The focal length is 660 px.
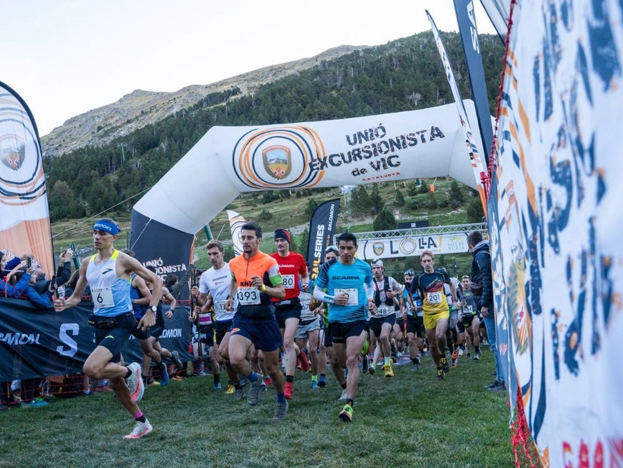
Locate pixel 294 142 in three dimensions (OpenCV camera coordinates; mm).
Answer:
(-340, -1823, 13152)

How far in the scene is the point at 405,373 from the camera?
11.7 meters

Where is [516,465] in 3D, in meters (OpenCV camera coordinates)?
(1.32, 1.49, 4.29)

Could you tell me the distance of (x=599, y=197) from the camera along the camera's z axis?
132 centimetres

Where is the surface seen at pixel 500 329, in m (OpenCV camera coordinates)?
(1.35, 0.68, 4.73)

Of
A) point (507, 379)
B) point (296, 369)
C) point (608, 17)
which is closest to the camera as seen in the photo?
point (608, 17)

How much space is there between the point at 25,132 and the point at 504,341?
9.47m

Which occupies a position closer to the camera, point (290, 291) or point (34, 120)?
point (290, 291)

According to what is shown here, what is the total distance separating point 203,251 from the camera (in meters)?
47.2

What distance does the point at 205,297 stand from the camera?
1005 cm

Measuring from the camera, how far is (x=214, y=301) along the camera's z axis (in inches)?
382

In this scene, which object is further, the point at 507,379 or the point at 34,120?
the point at 34,120

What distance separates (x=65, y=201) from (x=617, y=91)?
243 feet

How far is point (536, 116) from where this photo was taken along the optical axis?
1.95m

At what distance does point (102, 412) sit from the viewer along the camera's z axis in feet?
26.1

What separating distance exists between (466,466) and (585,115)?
11.8ft

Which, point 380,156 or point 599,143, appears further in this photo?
point 380,156

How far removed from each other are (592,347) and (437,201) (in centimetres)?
6099

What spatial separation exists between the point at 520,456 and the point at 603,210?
3.72 m

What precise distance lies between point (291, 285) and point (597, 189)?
25.3ft

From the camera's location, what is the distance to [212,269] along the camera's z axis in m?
9.72

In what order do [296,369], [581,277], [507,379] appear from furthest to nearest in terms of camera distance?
[296,369]
[507,379]
[581,277]

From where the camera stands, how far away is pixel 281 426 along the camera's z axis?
21.1ft
